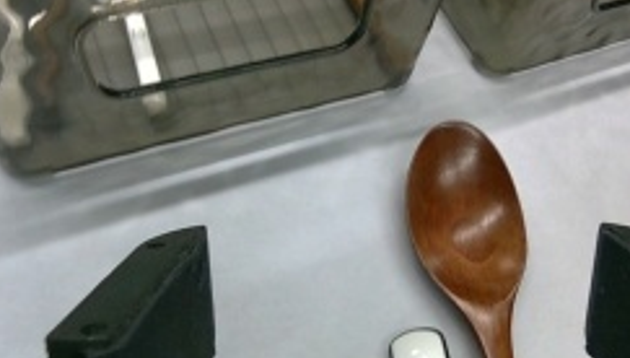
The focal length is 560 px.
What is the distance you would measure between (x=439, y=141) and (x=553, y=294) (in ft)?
0.219

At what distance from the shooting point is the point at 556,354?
6.97 inches

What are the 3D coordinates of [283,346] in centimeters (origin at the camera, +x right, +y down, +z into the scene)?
(-0.9, 5.1, 16.8)

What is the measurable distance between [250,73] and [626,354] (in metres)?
0.135

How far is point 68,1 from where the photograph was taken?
0.137 meters

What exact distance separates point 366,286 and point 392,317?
0.043 feet

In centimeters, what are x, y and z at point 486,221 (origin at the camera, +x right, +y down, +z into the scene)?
(5.8, 1.4, 18.5)

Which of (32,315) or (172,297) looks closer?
(172,297)

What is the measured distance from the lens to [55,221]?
0.179 m

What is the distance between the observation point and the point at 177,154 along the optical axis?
19.7cm

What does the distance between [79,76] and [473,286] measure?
0.130m

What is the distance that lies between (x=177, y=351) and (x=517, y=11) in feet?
0.592

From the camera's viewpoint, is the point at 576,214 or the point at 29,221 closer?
the point at 29,221

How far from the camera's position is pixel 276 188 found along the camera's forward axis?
0.196 meters

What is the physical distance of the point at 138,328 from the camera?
70 mm

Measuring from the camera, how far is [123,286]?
0.259ft

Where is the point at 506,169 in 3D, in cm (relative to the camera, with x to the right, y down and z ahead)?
(6.8, -0.3, 19.4)

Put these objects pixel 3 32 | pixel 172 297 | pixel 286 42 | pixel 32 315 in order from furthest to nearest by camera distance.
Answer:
pixel 286 42
pixel 32 315
pixel 3 32
pixel 172 297

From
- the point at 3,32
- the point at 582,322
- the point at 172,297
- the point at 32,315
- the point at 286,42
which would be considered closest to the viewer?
the point at 172,297

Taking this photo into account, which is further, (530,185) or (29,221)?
(530,185)

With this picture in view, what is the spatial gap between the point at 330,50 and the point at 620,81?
0.146m

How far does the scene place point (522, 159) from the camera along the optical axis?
0.218 m

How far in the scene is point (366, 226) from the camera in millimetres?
193
